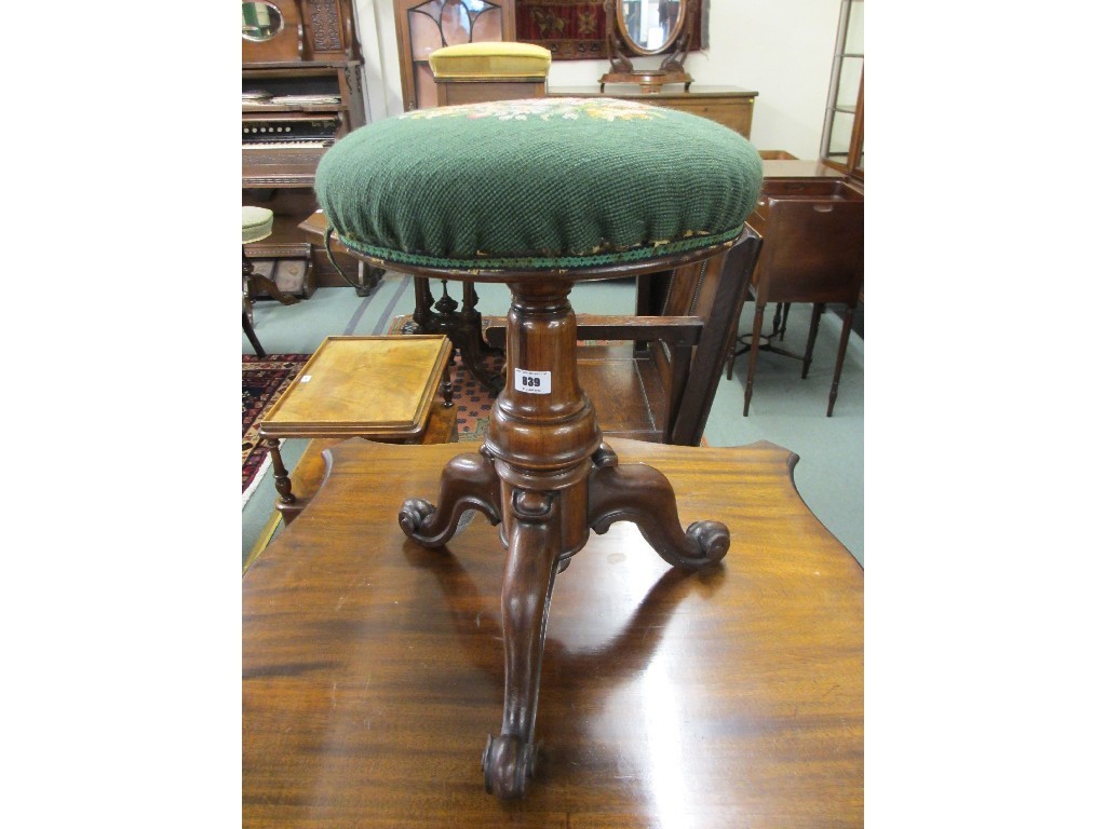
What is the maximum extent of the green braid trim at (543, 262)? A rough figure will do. 289mm.
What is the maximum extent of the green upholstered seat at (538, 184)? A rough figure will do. 321mm.
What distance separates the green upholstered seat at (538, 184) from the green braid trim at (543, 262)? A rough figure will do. 59mm.
